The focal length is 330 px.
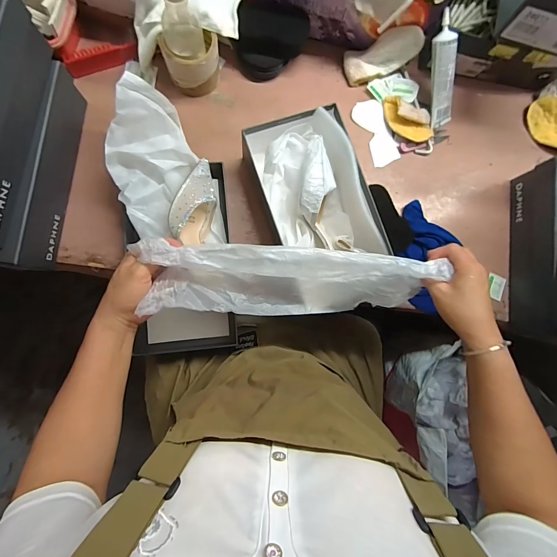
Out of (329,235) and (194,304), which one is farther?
(329,235)

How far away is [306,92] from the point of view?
60.6 cm

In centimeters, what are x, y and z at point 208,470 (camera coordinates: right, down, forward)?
(-5.7, 15.8, 26.9)

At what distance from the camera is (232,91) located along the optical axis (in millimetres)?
596

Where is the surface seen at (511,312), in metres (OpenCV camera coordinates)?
(0.427, 0.061, 0.601)

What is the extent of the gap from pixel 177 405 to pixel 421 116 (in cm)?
61.4

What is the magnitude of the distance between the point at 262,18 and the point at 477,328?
1.927 feet

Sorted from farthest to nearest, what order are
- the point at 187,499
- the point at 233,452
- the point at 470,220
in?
1. the point at 470,220
2. the point at 233,452
3. the point at 187,499

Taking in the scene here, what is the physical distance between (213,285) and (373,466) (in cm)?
26.8

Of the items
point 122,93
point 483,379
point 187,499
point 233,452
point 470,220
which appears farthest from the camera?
point 470,220

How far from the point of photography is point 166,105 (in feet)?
1.640

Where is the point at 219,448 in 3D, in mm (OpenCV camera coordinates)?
(-52, 150, 290)

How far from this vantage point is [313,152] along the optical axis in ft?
1.660

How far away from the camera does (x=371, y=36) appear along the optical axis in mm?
568

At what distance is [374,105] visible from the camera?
1.995 ft

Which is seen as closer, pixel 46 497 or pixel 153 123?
pixel 46 497

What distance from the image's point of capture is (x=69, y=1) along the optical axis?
0.518 m

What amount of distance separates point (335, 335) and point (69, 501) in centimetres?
41.5

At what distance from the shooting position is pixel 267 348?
51.6 cm

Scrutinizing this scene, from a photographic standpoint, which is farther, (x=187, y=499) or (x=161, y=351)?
(x=161, y=351)

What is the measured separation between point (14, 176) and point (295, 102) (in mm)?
460

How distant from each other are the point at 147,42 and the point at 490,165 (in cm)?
64.0

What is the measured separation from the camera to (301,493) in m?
0.250
